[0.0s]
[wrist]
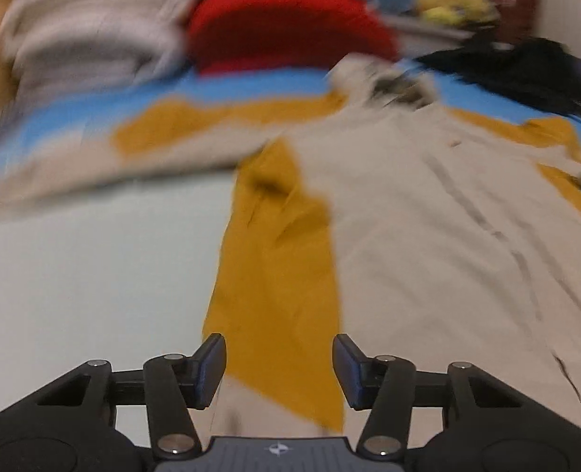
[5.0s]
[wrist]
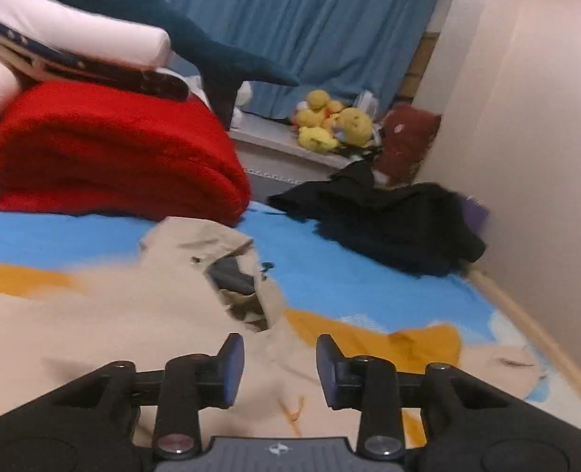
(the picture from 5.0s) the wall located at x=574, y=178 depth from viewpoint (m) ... 1.10
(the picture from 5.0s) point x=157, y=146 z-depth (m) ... 0.60
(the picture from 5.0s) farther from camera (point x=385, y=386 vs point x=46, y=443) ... point x=385, y=386
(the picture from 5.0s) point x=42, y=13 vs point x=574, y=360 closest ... point x=42, y=13
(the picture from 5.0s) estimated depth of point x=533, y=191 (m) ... 1.28
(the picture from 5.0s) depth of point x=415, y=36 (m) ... 1.92
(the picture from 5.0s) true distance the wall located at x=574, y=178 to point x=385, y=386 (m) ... 1.58
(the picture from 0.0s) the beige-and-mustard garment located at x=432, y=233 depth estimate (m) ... 0.36
